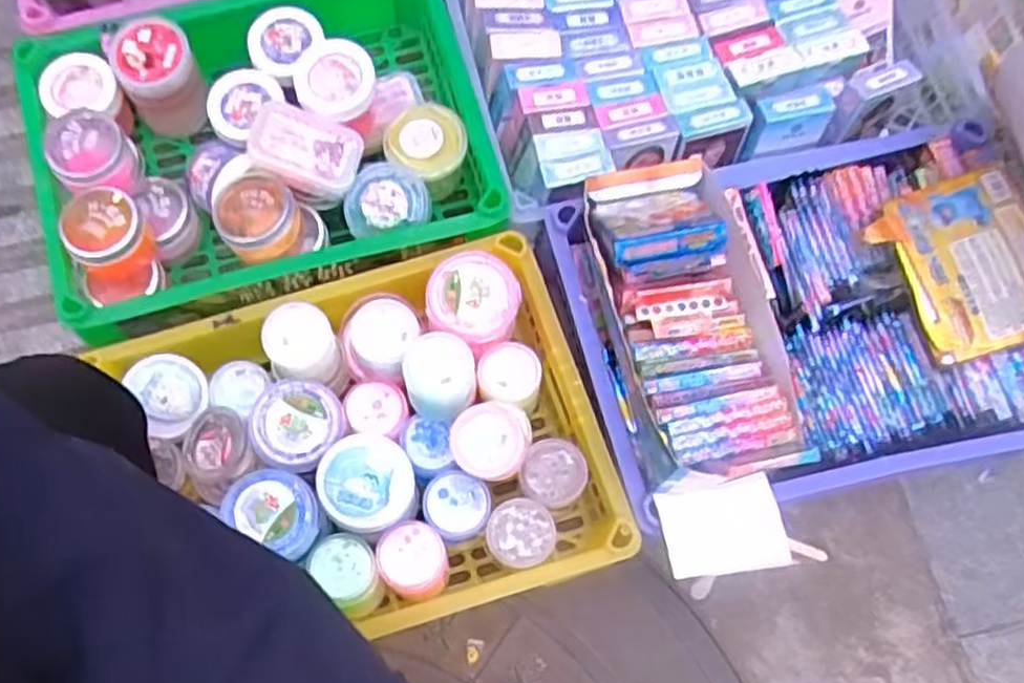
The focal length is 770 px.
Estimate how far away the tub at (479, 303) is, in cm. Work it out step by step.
Opposite edges: (475, 250), (475, 356)
Actual span ≈ 8.6 cm
Span in the image = 356 - 250 = 106 px
Distance = focal length * actual span / span in the image = 770 * 8.6 / 106 = 62.5 cm
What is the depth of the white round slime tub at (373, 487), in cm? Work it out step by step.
Opposite edges: (367, 433), (367, 540)
Actual span ≈ 8.1 cm
Span in the image = 540 - 433 = 107 px
Distance = focal length * actual span / span in the image = 770 * 8.1 / 107 = 58.3 cm
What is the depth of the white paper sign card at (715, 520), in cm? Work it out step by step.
Opposite edges: (664, 540), (781, 516)
Actual span ≈ 9.0 cm
Span in the image = sqrt((781 - 664)^2 + (540 - 516)^2) = 119 px
Distance = focal length * actual span / span in the image = 770 * 9.0 / 119 = 58.2 cm
